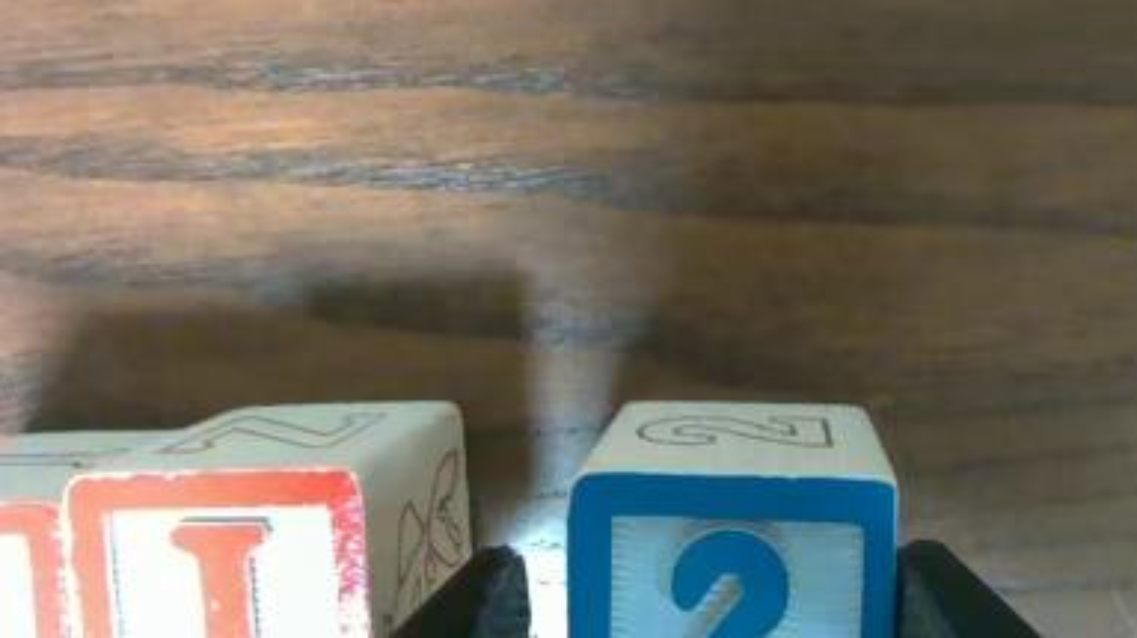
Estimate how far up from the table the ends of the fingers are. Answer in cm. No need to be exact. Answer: 2 centimeters.
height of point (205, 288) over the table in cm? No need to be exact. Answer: 0 centimeters.
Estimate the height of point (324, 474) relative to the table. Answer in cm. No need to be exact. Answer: 3 centimeters.
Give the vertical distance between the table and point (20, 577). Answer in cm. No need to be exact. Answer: 3 centimeters.
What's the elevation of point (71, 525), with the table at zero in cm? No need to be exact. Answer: 3 centimeters.
